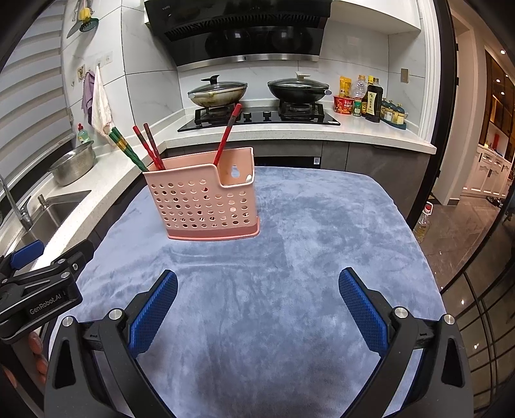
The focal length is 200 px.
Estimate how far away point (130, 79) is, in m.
0.59
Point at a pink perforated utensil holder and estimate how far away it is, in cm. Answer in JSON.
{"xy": [202, 201], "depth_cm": 31.0}
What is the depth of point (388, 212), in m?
0.38
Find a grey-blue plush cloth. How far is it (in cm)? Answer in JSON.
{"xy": [258, 335], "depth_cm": 22.0}
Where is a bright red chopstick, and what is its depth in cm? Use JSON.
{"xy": [238, 106], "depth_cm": 26.9}
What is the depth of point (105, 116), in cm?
61.1
